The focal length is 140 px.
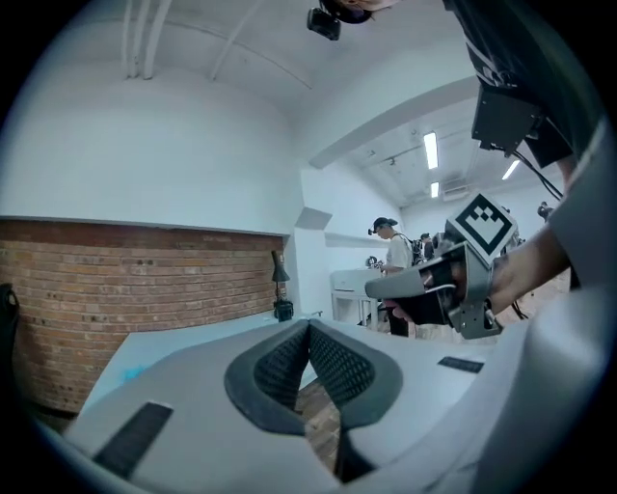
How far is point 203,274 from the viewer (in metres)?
0.899

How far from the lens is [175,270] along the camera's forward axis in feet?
2.532

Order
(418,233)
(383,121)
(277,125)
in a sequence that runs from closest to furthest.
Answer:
1. (383,121)
2. (277,125)
3. (418,233)

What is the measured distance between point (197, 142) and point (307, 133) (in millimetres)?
1098

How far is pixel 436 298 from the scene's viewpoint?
13.2 cm

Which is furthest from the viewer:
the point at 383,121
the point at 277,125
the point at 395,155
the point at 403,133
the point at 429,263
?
the point at 395,155

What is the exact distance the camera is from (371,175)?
318.7cm

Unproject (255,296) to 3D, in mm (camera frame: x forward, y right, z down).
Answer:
(1143, -431, 434)

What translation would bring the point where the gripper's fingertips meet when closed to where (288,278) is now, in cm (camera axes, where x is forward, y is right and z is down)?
(101.5, -15.5, 21.0)

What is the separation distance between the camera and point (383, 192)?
394.1 cm

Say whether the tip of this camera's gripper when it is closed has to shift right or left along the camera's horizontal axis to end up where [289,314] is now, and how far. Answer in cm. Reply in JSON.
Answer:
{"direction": "left", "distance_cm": 10.3}

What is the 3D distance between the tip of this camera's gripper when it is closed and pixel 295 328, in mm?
25

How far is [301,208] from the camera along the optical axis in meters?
1.226

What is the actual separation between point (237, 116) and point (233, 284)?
158.6 centimetres

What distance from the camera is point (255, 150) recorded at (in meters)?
1.190

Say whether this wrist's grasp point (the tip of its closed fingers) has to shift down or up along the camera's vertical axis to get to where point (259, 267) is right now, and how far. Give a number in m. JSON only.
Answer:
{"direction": "down", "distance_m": 0.144}

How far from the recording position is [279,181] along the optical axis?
1331 mm

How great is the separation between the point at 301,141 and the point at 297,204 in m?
0.826

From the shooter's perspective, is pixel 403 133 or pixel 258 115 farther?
pixel 403 133

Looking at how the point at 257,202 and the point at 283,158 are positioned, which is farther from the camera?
the point at 283,158

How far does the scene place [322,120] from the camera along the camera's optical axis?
1.219 meters

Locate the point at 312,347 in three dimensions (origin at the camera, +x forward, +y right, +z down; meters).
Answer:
(0.094, 0.004, 0.076)

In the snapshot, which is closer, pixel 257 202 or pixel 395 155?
pixel 257 202

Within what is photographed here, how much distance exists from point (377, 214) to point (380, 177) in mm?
1079

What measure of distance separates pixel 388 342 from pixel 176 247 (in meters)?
1.186

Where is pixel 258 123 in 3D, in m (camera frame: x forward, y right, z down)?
(1.245, -0.517, -1.292)

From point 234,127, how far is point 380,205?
348.3 cm
